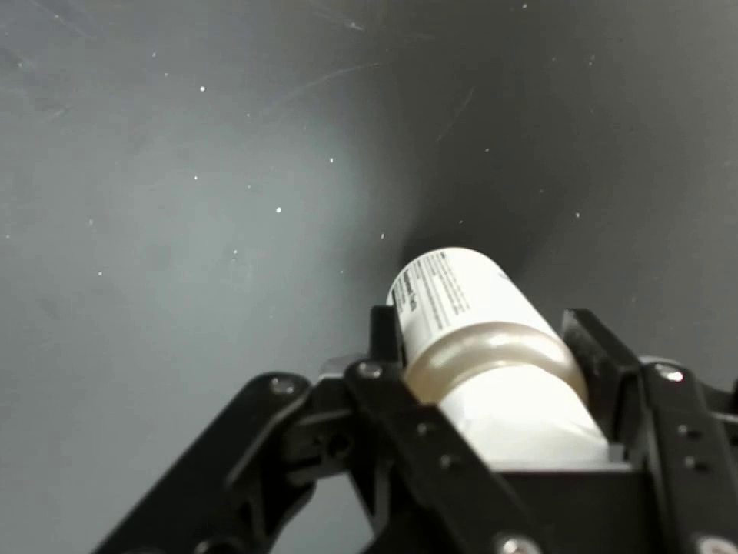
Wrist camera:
Could you estimate how far the surface at [476, 36] is from the camera? Roughly is fine. 225 mm
Estimate the distance between the camera and the surface at [276, 106]. Roughly is fine. 230 mm
Tell me how far it is between the surface at [734, 26] and the surface at [276, 106]. Roughly is fine. 188 mm
In this picture, how far from the camera is the surface at [119, 203]? Roughly is fine. 239 mm
Please tell me whether the surface at [413, 375] or the surface at [419, 202] is farther from the camera. the surface at [419, 202]
depth of the surface at [95, 192]
Roughly is fine. 238 mm
What is the depth value of the surface at [734, 26]? Roughly is fine. 225 mm
